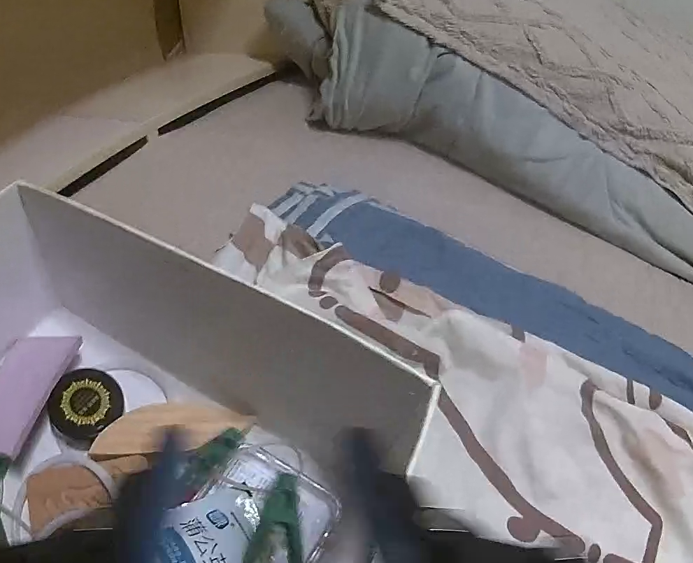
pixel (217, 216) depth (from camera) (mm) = 401
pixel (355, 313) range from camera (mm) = 296
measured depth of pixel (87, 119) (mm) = 515
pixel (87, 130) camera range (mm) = 485
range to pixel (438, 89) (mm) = 499
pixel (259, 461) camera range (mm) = 221
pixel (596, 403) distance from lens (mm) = 280
